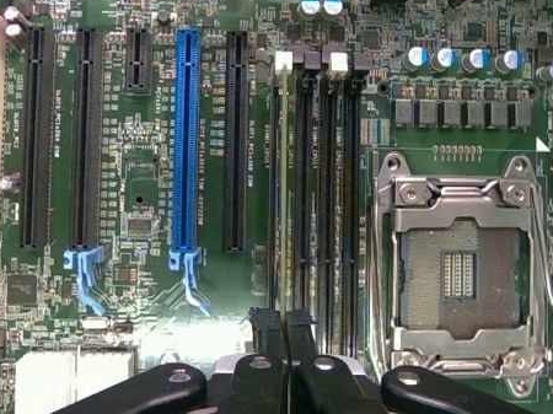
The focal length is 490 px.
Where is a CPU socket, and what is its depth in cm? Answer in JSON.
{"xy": [462, 305], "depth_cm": 20.5}
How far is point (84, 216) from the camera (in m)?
0.198
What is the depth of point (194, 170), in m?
0.200
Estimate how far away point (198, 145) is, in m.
0.206
